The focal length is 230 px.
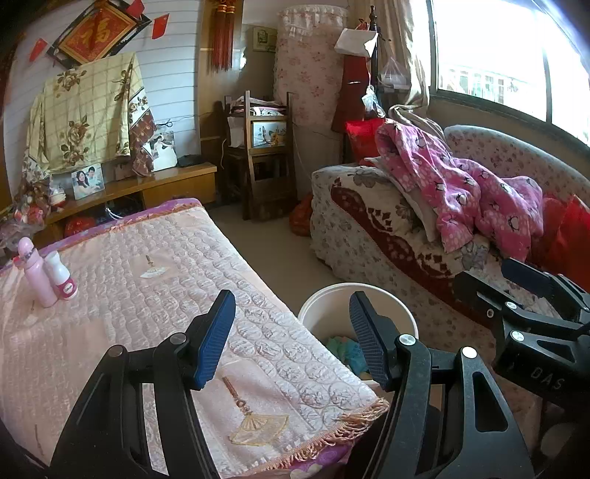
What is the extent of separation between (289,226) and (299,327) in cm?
124.7

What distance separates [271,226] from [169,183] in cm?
76.2

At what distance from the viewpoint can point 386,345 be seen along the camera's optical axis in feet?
0.25

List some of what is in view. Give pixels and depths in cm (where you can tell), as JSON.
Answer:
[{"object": "bucket", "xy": [372, 294]}, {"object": "trash", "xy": [342, 348], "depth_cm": 57.2}]

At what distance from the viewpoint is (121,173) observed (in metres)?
1.27

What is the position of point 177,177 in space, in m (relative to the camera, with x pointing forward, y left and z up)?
(1.319, 0.752, 0.419)

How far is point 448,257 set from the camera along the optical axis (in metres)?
0.57

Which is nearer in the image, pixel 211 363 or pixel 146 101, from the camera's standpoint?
pixel 211 363

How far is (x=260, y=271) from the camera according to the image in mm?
1164

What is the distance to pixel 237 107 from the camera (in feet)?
4.25

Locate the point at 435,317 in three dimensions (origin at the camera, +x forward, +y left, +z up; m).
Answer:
(0.613, -0.476, -0.254)

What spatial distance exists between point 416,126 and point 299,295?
1145 mm

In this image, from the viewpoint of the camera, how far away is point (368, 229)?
0.79 meters

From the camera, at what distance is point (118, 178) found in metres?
1.27

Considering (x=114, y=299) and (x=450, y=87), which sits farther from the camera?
(x=450, y=87)

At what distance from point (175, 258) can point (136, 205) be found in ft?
3.76

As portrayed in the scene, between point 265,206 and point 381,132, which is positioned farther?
point 265,206

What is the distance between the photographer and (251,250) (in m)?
1.32
